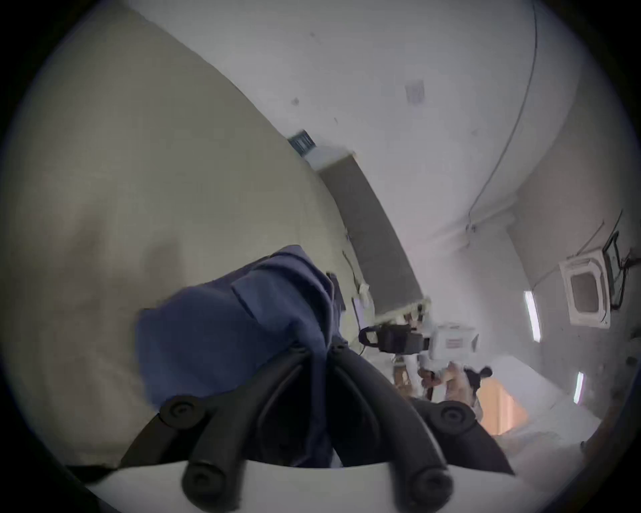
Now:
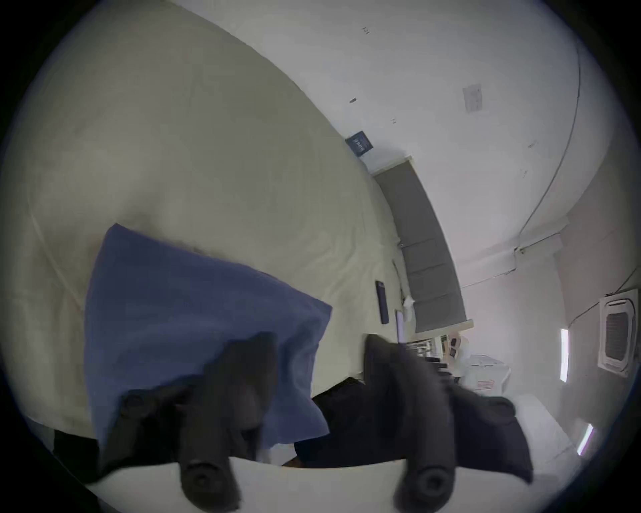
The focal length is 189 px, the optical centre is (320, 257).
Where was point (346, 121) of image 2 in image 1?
[288, 122]
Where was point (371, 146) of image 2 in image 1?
[313, 145]
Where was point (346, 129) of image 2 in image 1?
[288, 129]
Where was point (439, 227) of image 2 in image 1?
[385, 215]
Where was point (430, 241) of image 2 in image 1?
[378, 229]
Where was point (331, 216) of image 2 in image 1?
[273, 217]
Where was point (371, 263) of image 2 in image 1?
[321, 257]
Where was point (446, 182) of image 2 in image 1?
[390, 172]
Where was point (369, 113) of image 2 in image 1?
[310, 111]
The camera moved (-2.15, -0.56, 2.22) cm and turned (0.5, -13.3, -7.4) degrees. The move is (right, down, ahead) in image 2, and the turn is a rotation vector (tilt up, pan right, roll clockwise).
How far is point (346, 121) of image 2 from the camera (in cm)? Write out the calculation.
In image 1: (288, 122)
Lens distortion: too large to triangulate
Estimated depth ~ 96.5 cm
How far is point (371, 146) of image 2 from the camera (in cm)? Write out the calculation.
In image 1: (313, 145)
Lens distortion: too large to triangulate
Estimated depth ~ 115.5 cm
